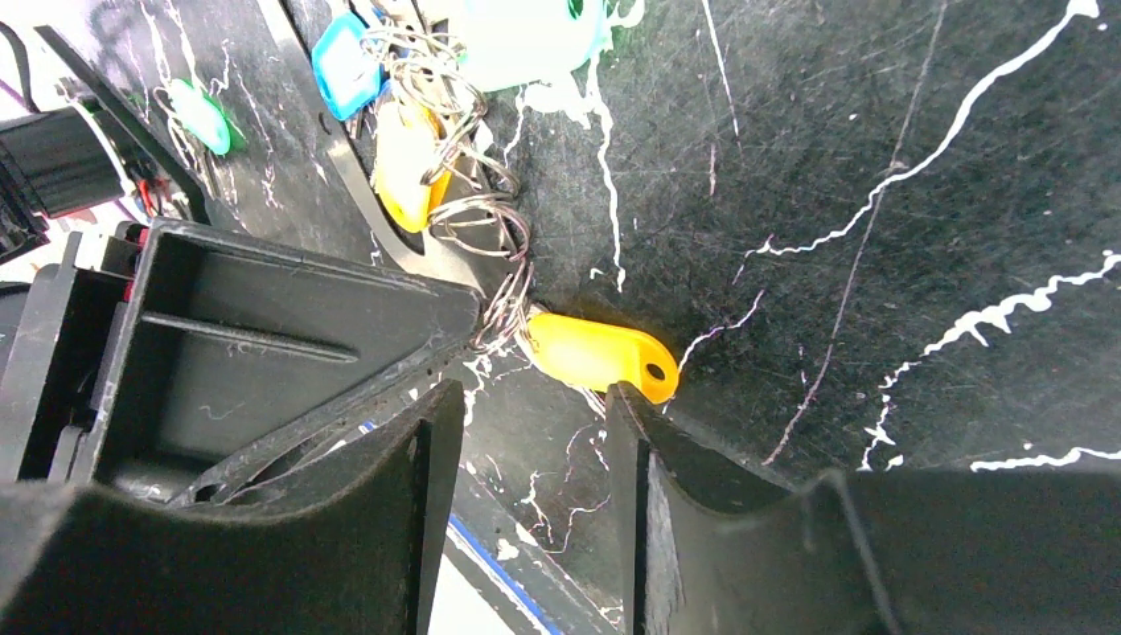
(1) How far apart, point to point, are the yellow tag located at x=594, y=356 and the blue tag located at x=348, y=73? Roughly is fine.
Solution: They're about 4 inches apart.
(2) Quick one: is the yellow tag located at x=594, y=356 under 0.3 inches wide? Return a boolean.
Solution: False
